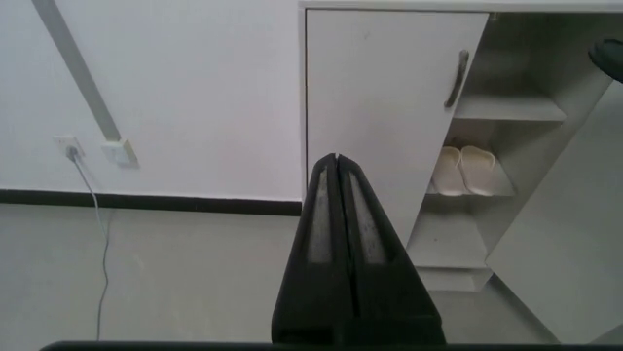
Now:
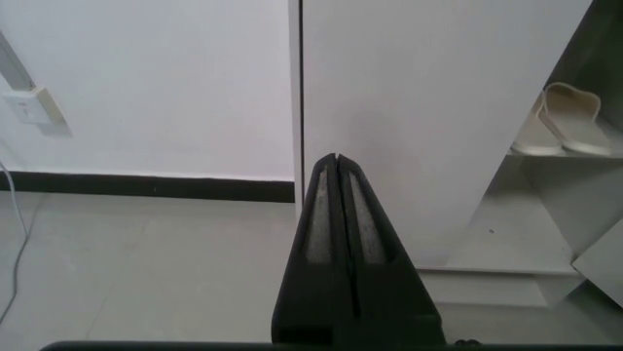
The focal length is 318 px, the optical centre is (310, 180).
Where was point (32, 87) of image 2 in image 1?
[119, 139]
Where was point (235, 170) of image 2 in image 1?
[257, 193]
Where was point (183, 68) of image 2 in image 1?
[226, 129]
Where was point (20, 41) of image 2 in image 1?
[118, 112]
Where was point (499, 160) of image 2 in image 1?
[421, 202]
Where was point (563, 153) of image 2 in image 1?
[467, 193]
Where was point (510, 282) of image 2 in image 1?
[452, 274]
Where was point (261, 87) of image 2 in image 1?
[279, 140]
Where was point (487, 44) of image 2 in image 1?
[402, 151]
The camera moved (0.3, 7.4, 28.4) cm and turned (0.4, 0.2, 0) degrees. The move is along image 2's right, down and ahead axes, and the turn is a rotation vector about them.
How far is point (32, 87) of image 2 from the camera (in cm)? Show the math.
Match in image 1: (119, 139)
Lens distortion: small
Without the rotation = (119, 139) rotated by (-0.4, -0.2, 0) degrees = (118, 141)
Parallax in x = 118 - 32 = 86 px
Pixels from centre = 118 - 310 = -192 px
Depth = (focal length * move right - pixels from centre * move ahead) / parallax = (318 * 0.3 - (-192) * 28.4) / 86 = (95.4 - (-5452.8)) / 86 = 5548.2 / 86 = 64.5 cm
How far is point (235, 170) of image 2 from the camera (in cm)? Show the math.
Match in image 1: (257, 193)
Lens distortion: small
Without the rotation = (257, 193) rotated by (-0.4, -0.2, 0) degrees = (256, 195)
Parallax in y = 195 - 170 = 25 px
Pixels from centre = 195 - 180 = 15 px
Depth = (focal length * move down - pixels from centre * move ahead) / parallax = (318 * 7.4 - 15 * 28.4) / 25 = (2353.2 - 426) / 25 = 1927.2 / 25 = 77.1 cm
